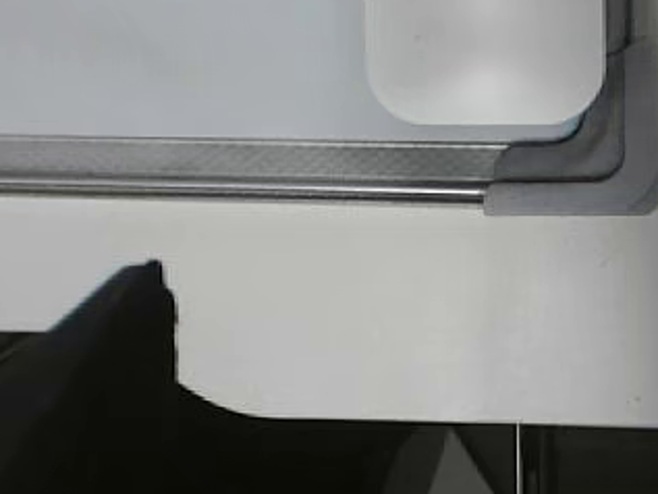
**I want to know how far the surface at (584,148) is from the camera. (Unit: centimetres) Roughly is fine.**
Approx. 28 centimetres.

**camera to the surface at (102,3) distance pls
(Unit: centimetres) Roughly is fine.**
Approx. 31 centimetres.

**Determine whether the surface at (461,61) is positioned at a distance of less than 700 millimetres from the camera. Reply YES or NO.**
YES.

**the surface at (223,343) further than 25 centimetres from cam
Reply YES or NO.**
YES.

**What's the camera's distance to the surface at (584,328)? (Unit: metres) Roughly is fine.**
Approx. 0.30 metres.

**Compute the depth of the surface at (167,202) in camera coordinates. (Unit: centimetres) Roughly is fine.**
Approx. 32 centimetres.

